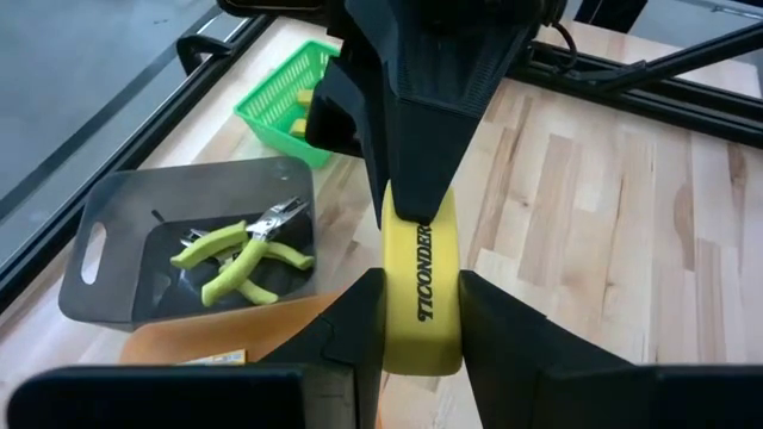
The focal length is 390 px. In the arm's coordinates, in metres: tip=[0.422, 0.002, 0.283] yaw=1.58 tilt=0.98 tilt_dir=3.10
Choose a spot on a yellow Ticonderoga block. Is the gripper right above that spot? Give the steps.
Yellow Ticonderoga block: at (420, 280)
Spot straight below the gripper: (420, 287)
Gap right in the picture ≈ -0.002 m
Gap up in the picture ≈ -0.004 m
Picture right, in the arm's axes = (cos(yaw), sin(yaw)) = (cos(1.58), sin(1.58)) = (-0.009, 1.000)
Picture up, in the arm's axes = (-sin(yaw), cos(yaw)) = (-1.000, -0.009)
Move = gap right * picture right + gap up * picture up = -0.002 * (-0.009, 1.000) + (-0.004) * (-1.000, -0.009) = (0.004, -0.002) m
Goal = tip + move = (0.422, 0.002) + (0.004, -0.002) = (0.426, 0.000) m
Length of the move = sqrt(0.004^2 + (-0.002)^2) = 0.004 m
Lined up (within 0.02 m)? 0.004 < 0.02, so yes
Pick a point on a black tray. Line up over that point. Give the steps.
Black tray: at (119, 268)
Spot straight below the gripper: (420, 287)
Gap right in the picture ≈ -0.239 m
Gap up in the picture ≈ 0.122 m
Picture right, in the arm's axes = (cos(yaw), sin(yaw)) = (cos(1.58), sin(1.58)) = (-0.009, 1.000)
Picture up, in the arm's axes = (-sin(yaw), cos(yaw)) = (-1.000, -0.009)
Move = gap right * picture right + gap up * picture up = -0.239 * (-0.009, 1.000) + 0.122 * (-1.000, -0.009) = (-0.120, -0.240) m
Goal = tip + move = (0.422, 0.002) + (-0.120, -0.240) = (0.302, -0.238) m
Length of the move = sqrt((-0.120)^2 + (-0.240)^2) = 0.268 m
Lined up already (within 0.02 m)? 0.268 >= 0.02, so no
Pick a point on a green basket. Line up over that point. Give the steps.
Green basket: at (280, 97)
Spot straight below the gripper: (420, 287)
Gap right in the picture ≈ -0.123 m
Gap up in the picture ≈ 0.349 m
Picture right, in the arm's axes = (cos(yaw), sin(yaw)) = (cos(1.58), sin(1.58)) = (-0.009, 1.000)
Picture up, in the arm's axes = (-sin(yaw), cos(yaw)) = (-1.000, -0.009)
Move = gap right * picture right + gap up * picture up = -0.123 * (-0.009, 1.000) + 0.349 * (-1.000, -0.009) = (-0.348, -0.126) m
Goal = tip + move = (0.422, 0.002) + (-0.348, -0.126) = (0.074, -0.124) m
Length of the move = sqrt((-0.348)^2 + (-0.126)^2) = 0.370 m
Lined up already (within 0.02 m)? 0.370 >= 0.02, so no
